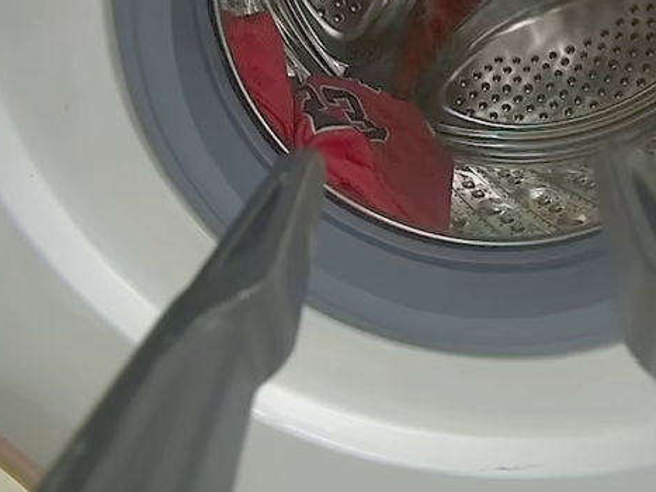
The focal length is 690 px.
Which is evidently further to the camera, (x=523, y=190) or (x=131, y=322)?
(x=523, y=190)

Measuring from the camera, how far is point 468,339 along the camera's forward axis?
1.283 ft

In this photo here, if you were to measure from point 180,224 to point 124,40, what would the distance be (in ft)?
0.35

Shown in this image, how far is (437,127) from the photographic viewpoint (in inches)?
29.56

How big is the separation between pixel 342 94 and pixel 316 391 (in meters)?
0.27

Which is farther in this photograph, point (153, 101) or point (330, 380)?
point (330, 380)

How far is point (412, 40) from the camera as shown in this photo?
2.316 ft

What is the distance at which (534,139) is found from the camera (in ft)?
2.38

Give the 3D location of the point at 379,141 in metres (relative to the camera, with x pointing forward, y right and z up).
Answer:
(0.569, 0.041, 0.086)

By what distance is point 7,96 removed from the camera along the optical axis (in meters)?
0.38

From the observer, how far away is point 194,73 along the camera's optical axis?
37.3 cm

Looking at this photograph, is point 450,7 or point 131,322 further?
point 450,7

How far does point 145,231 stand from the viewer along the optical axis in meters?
0.41

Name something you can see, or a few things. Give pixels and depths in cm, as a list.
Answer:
- clothes (367, 137): 55.8 cm

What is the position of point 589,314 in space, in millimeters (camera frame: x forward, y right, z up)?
(361, 138, -38)

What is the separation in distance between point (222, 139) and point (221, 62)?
2.36 inches

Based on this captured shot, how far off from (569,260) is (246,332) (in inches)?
13.78

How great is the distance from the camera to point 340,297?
39.9 cm
